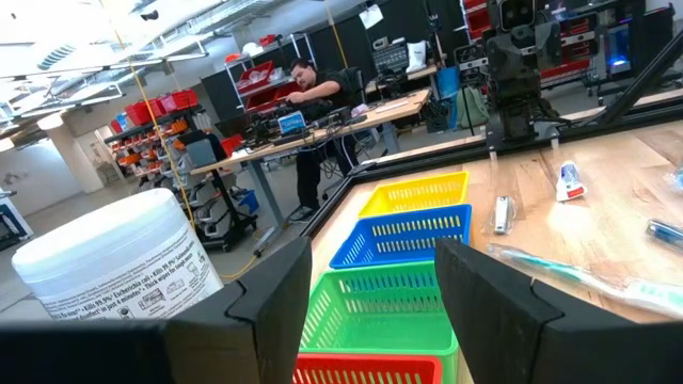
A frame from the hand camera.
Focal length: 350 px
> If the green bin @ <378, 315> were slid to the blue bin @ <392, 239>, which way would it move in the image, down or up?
up
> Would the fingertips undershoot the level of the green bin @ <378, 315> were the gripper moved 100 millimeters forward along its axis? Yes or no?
yes
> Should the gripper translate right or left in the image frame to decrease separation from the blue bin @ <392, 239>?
right
